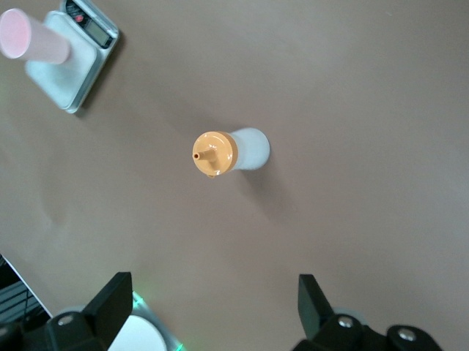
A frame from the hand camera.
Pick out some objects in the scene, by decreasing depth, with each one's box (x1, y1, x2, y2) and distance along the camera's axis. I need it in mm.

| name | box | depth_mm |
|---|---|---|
| digital kitchen scale | [25, 0, 119, 113] | 539 |
| pink plastic cup | [0, 9, 70, 64] | 466 |
| white bottle yellow cap | [193, 132, 238, 178] | 332 |

